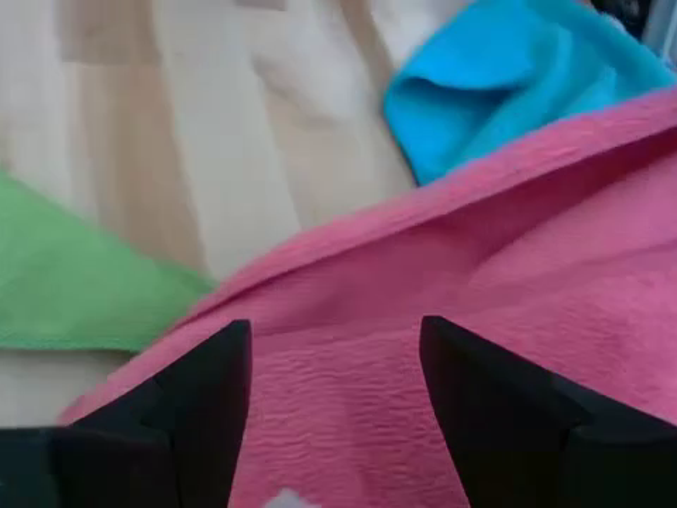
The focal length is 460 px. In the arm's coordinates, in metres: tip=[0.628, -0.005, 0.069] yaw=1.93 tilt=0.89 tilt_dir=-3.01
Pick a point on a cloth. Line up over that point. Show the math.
Cloth: at (531, 62)
Spot straight below the gripper: (274, 394)
Gap right in the image ≈ 0.141 m
Gap up in the image ≈ 0.190 m
Image right, in the arm's axes = (cos(yaw), sin(yaw)) = (cos(1.93), sin(1.93)) = (-0.352, 0.936)
Image up, in the arm's axes = (-sin(yaw), cos(yaw)) = (-0.936, -0.352)
Move = gap right × image right + gap up × image up = 0.141 × (-0.352, 0.936) + 0.190 × (-0.936, -0.352) = (-0.227, 0.065) m
New position = tip + move = (0.628, -0.005) + (-0.227, 0.065) = (0.401, 0.060) m
Length of the move = √((-0.227)² + 0.065²) = 0.236 m
Already lined up (within 0.02 m)? 0.236 ≥ 0.02, so no
